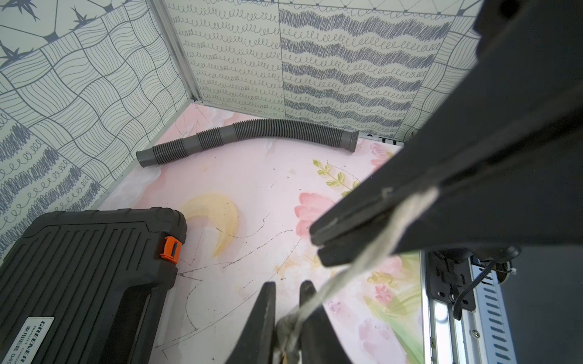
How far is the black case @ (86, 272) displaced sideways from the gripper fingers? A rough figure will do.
33 cm to the left
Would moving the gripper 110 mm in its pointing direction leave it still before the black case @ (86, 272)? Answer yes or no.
Yes
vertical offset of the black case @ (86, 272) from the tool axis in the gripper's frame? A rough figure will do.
19 cm down
